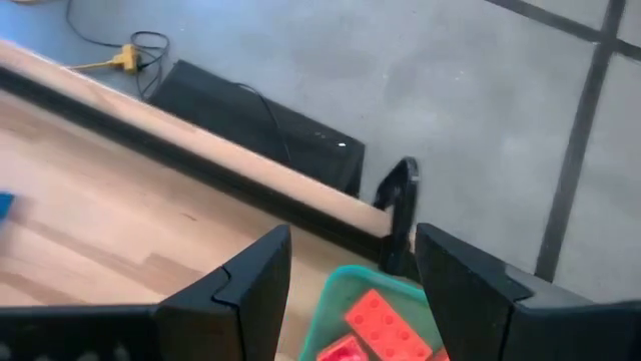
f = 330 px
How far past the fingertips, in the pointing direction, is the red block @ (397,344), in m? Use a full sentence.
Along the tool axis, the red block @ (397,344) sits beyond the tool tip by 0.090 meters.
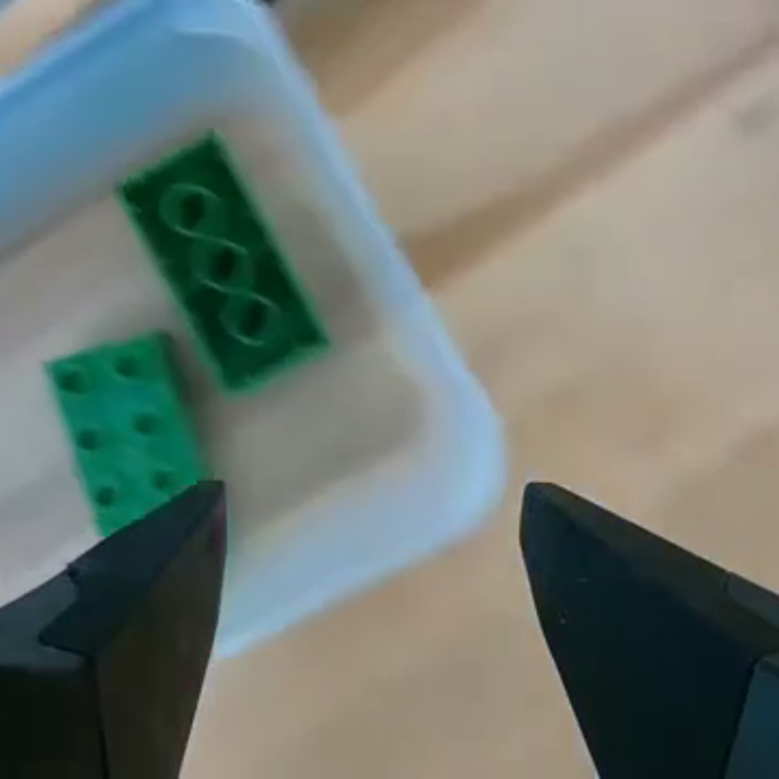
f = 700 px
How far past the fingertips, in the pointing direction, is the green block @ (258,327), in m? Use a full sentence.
Along the tool axis, the green block @ (258,327) sits beyond the tool tip by 0.090 meters.
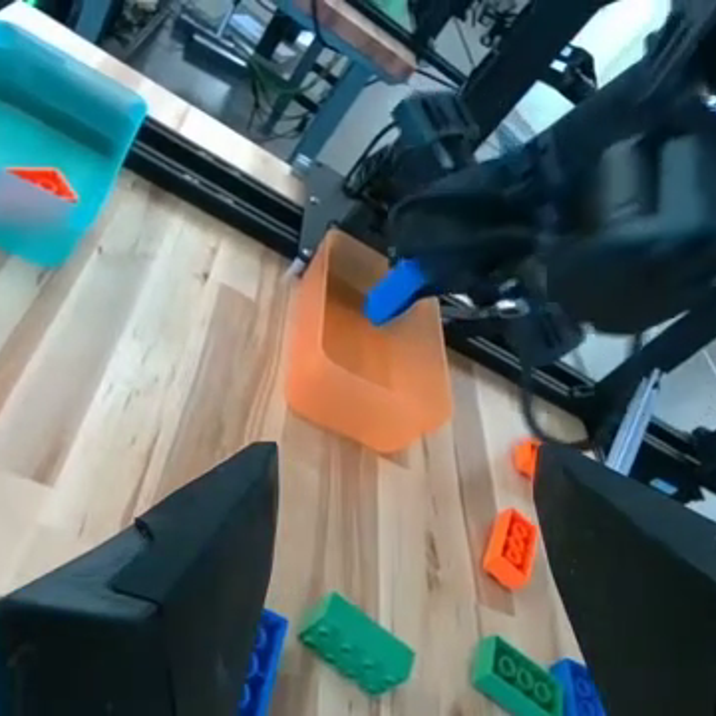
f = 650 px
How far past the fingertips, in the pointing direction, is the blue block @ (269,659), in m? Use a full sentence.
Along the tool axis, the blue block @ (269,659) sits beyond the tool tip by 0.174 meters.
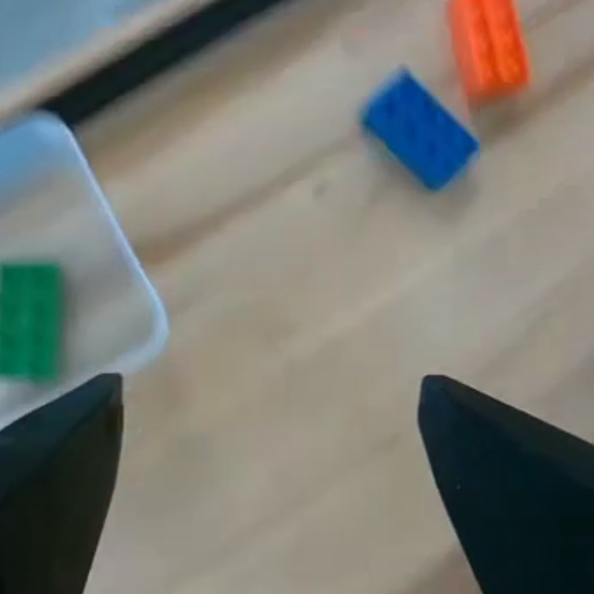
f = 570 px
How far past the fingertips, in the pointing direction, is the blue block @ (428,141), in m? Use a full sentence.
Along the tool axis, the blue block @ (428,141) sits beyond the tool tip by 0.239 meters.
